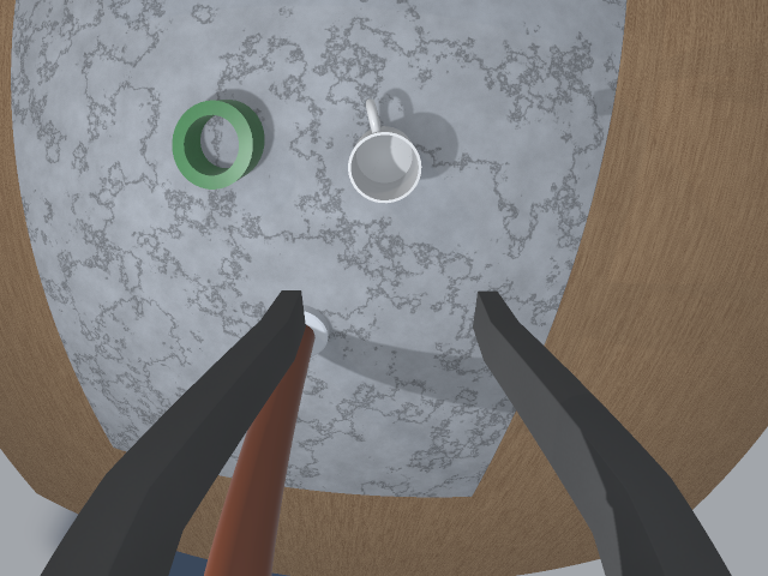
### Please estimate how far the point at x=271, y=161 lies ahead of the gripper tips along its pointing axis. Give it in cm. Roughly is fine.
36 cm

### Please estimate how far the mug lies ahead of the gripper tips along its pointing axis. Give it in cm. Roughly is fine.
36 cm

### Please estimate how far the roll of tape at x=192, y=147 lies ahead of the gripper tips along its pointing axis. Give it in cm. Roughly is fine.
33 cm

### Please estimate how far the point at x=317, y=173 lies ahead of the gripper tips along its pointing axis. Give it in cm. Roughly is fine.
36 cm

